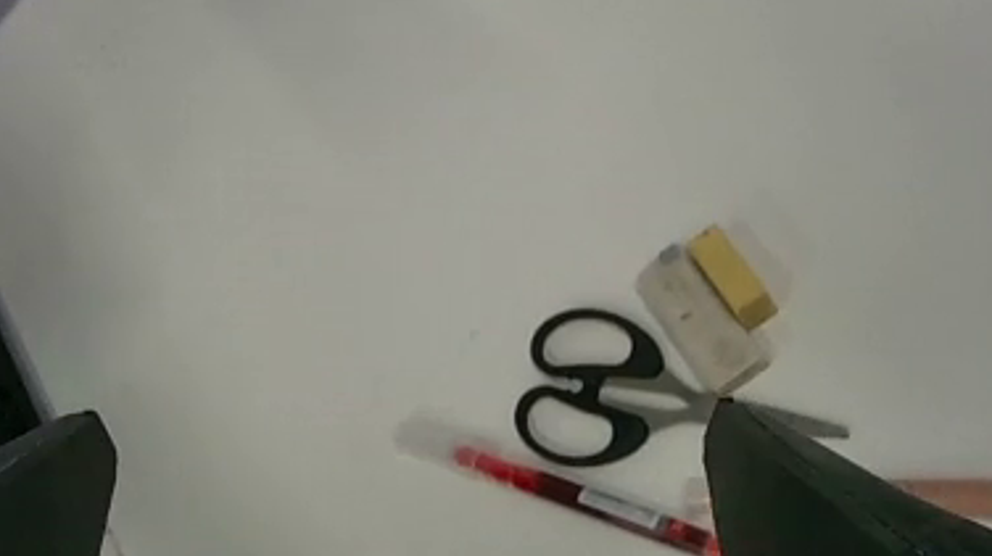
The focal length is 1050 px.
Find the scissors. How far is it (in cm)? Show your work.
Pixel: (639, 372)
Endpoints: (546, 459), (653, 339)
Span in pixels = √((653 - 546)² + (459 - 339)²) = 161 px
Physical span ≈ 5.7 cm
Distance = focal length × physical span / span in pixels = 1050 × 5.7 / 161 = 37.2 cm
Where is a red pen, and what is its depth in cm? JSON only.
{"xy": [423, 438], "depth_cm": 40.4}
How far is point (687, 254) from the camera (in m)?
0.365
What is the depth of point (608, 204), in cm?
39.9
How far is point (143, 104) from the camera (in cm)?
56.2
